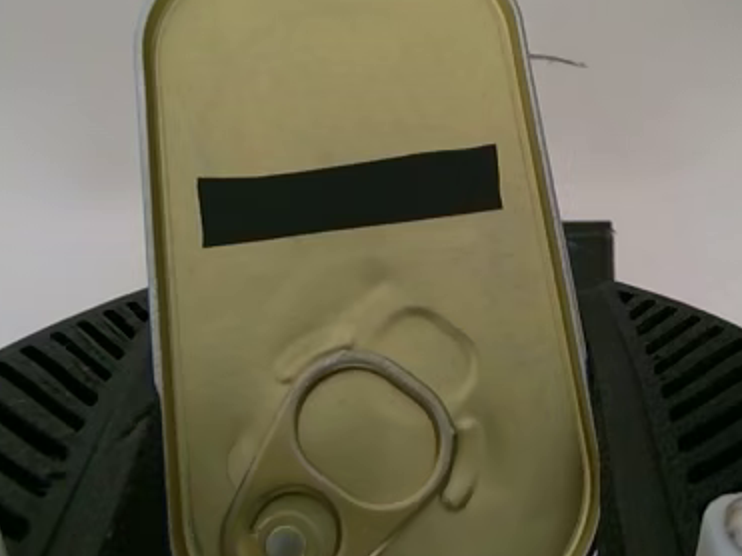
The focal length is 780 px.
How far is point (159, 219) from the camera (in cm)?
10.3
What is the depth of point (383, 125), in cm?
10.8
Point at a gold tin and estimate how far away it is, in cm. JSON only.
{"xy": [381, 451], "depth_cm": 10.2}
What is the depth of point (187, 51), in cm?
10.7
